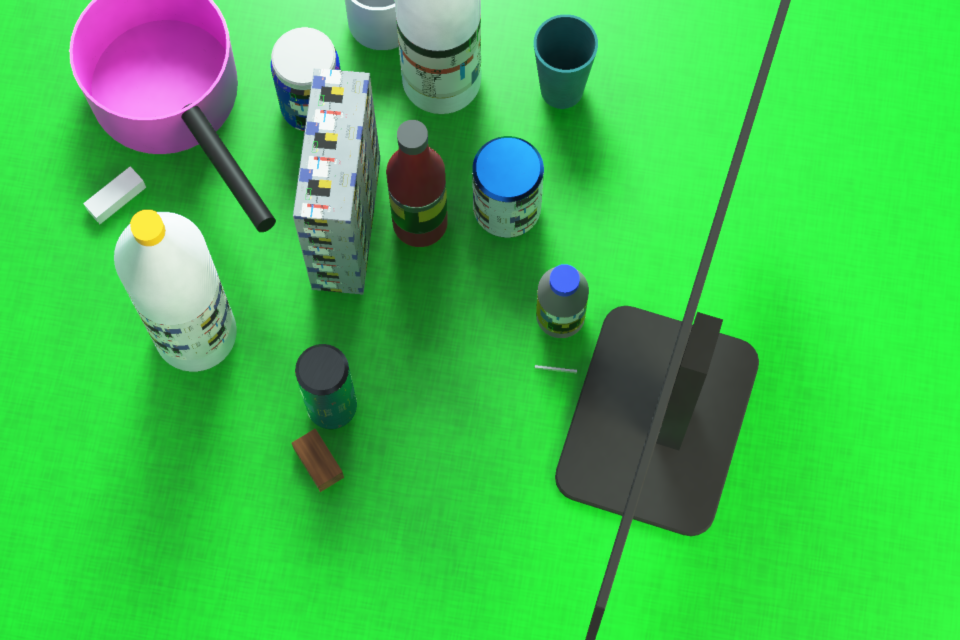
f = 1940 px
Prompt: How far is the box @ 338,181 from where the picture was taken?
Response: 1.89 m

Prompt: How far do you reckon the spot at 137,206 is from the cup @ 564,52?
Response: 0.49 m

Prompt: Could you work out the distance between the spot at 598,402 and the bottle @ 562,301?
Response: 0.12 m

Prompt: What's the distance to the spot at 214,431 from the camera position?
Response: 2.03 m

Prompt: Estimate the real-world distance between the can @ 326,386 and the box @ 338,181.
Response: 0.20 m

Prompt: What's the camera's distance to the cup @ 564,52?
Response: 2.12 m

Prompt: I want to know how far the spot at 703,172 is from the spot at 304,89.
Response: 0.44 m

